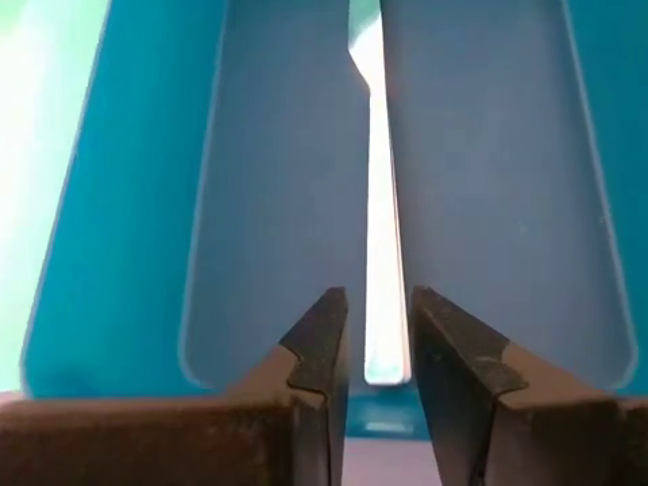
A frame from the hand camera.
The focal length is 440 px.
- quick q: pixel (412, 151) farther from cam than pixel (92, 19)? True or false?
- False.
- How far off is pixel (100, 100) from whoever took this picture? Use a full sentence.
- In this image, the depth of pixel (100, 100) is roughly 152 millimeters.
- From the camera, how far is pixel (641, 81)? Use a full sentence.
- Pixel (641, 81) sits 137 millimeters from the camera.
- Could you estimate how far pixel (76, 188) is from the camera? Use a full sentence.
- The estimated depth of pixel (76, 188) from the camera is 140 millimeters.
- Which is the closer of the two, pixel (431, 389) or pixel (606, 85)? Use a full sentence.
- Of pixel (431, 389) and pixel (606, 85), nearest the camera position is pixel (431, 389).
- Pixel (412, 151) to pixel (431, 389), how far? Use a full sentence.
- A straight line from pixel (412, 151) to pixel (431, 389) would be 120 millimeters long.
